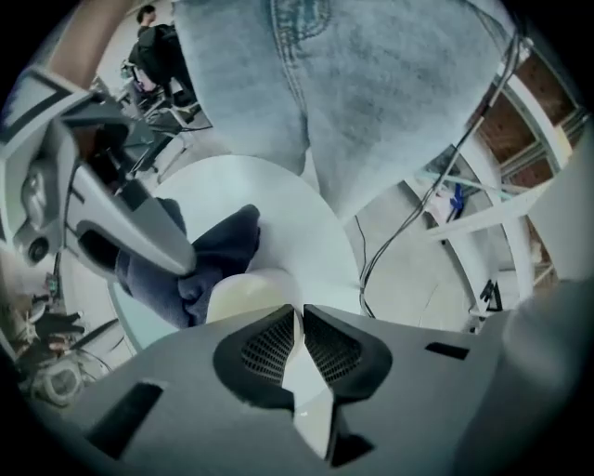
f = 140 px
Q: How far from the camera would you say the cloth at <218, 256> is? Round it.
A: About 11 cm.
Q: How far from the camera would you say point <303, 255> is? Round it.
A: About 19 cm.
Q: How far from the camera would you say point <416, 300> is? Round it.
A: About 76 cm.
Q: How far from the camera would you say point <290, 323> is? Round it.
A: About 10 cm.
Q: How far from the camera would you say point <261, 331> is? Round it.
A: About 7 cm.
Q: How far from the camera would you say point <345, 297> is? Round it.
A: About 17 cm.
